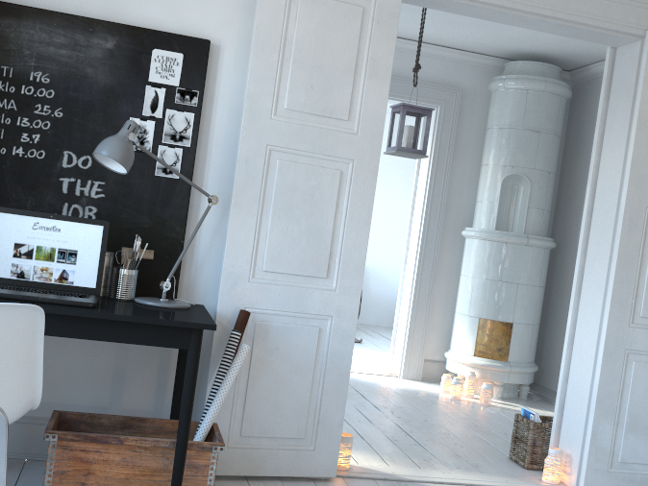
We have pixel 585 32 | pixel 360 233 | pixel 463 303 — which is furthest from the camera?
pixel 463 303

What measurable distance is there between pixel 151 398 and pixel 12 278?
0.87 metres

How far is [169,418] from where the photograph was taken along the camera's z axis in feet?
12.6

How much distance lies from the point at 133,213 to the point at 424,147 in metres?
2.33

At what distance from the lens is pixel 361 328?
10.7m

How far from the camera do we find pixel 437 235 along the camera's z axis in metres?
7.21

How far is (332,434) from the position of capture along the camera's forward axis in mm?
3917

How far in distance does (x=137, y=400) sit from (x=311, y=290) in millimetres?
922

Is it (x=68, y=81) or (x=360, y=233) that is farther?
(x=360, y=233)

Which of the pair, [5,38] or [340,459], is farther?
[340,459]

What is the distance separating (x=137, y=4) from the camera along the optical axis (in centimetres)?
374

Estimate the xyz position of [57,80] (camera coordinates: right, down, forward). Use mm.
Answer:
(-1122, -685, 3626)

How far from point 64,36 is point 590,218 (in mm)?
2778

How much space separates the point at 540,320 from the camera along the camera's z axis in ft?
24.5

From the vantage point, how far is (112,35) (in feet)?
12.0

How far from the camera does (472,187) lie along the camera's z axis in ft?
24.0

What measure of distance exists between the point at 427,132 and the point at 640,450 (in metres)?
2.33

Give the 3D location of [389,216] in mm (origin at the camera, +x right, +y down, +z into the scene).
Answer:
(875, -350, 11313)

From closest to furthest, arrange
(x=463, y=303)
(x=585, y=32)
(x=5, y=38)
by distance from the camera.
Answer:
(x=5, y=38), (x=585, y=32), (x=463, y=303)

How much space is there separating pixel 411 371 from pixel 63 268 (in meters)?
4.37

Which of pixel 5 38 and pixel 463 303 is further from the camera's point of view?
pixel 463 303

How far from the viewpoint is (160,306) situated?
3422 mm

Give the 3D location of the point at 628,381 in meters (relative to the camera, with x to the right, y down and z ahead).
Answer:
(1.53, 0.70, 4.24)
